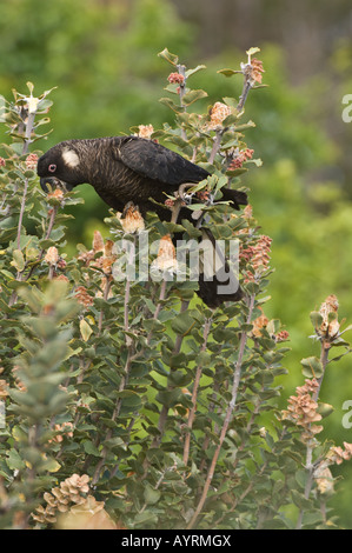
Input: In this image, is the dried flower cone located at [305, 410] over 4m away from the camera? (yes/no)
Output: no
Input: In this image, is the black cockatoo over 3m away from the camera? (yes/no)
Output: no
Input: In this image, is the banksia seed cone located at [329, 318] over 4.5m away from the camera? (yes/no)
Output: no
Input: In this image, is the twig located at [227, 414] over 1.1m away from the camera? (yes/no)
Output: yes
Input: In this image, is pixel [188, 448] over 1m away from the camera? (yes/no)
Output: yes
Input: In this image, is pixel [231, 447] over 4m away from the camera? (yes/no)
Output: no
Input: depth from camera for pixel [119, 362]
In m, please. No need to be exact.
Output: 1.9
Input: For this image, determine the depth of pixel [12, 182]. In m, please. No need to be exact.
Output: 2.1
